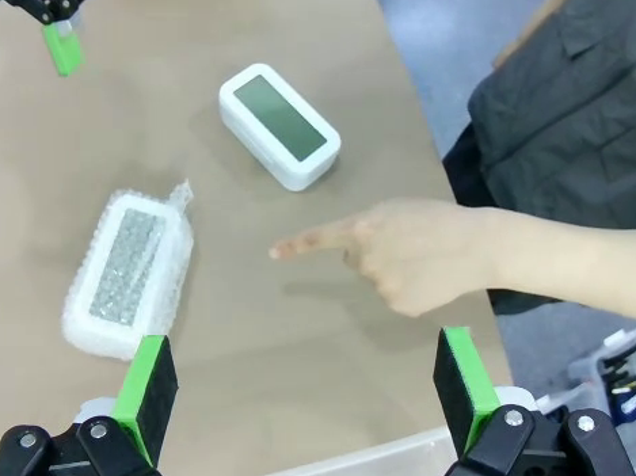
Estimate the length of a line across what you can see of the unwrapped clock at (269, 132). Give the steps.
Real size ≈ 7.9 cm
Edges: (250, 152), (303, 99)
Size in pixels = √((303 - 250)² + (152 - 99)²) = 75 px
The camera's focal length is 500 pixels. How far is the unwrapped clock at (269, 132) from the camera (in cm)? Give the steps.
Distance = focal length · real size / size in pixels = 500 · 7.9 / 75 = 52.7 cm
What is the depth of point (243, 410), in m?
0.45
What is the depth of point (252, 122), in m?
0.50
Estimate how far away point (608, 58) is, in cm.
43.7
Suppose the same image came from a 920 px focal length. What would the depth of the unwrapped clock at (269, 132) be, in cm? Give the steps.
Distance = focal length · real size / size in pixels = 920 · 7.9 / 75 = 96.9 cm
